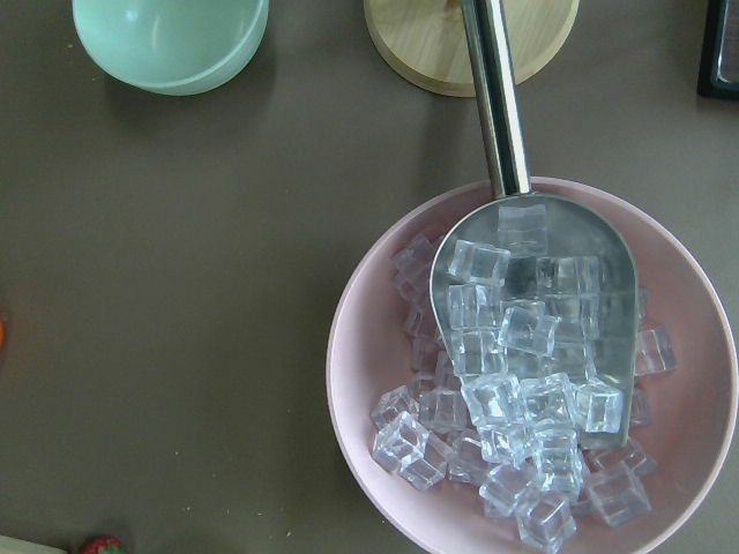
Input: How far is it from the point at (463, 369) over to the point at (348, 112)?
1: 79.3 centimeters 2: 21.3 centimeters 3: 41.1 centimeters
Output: 2: 21.3 centimeters
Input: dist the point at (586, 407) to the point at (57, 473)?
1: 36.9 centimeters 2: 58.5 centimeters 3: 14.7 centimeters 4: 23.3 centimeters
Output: 1: 36.9 centimeters
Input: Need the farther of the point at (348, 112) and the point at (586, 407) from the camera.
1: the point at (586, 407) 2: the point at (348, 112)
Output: 2: the point at (348, 112)
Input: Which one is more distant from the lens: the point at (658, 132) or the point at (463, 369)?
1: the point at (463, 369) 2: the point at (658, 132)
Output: 2: the point at (658, 132)
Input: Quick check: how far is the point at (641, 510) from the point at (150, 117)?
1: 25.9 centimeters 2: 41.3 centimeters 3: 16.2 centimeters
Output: 2: 41.3 centimeters
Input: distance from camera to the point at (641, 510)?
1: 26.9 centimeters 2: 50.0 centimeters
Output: 1: 26.9 centimeters
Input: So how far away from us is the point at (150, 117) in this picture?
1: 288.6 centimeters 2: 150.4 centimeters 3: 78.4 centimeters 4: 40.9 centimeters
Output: 4: 40.9 centimeters
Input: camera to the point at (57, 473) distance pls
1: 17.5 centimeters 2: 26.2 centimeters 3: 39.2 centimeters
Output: 3: 39.2 centimeters
